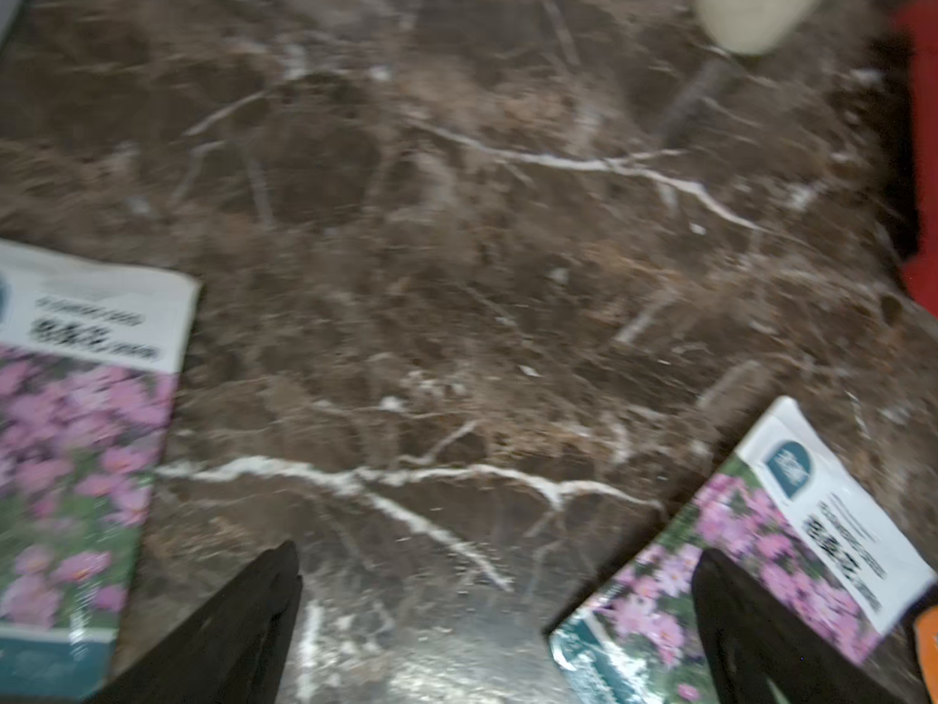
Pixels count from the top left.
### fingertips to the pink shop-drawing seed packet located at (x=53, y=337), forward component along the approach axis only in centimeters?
Around 9.6 cm forward.

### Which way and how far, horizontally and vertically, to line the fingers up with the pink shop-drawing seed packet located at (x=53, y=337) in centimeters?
The move is 19.0 cm left and 1.1 cm up.

